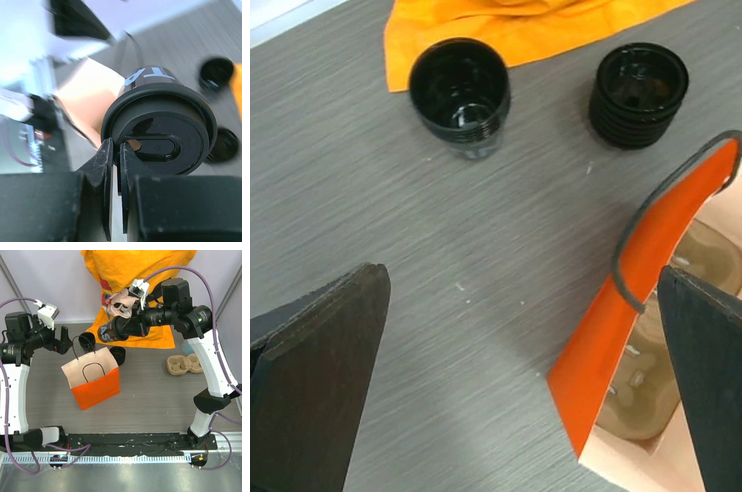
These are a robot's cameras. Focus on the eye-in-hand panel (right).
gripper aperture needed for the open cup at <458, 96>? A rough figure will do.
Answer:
around 0.09 m
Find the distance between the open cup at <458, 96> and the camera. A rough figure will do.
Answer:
around 0.47 m
